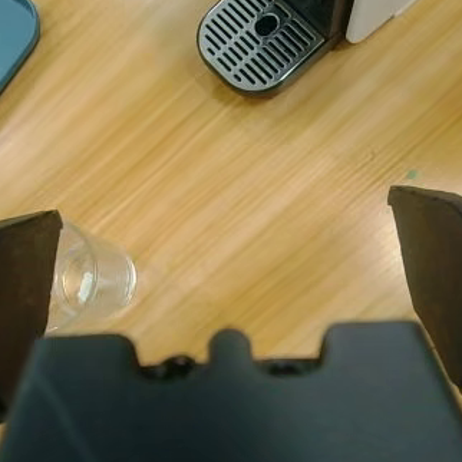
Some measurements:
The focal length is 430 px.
Say the depth of the drip tray.
[A] 17 cm
[B] 32 cm
[B]
Check whether the drip tray measures more than 20 cm from side to side.
[A] No
[B] Yes
[A]
Kindly provide the distance between the cup at pixel (95, 277) and the drip tray at pixel (257, 42).
[A] 98 cm
[B] 21 cm
[C] 46 cm
[B]
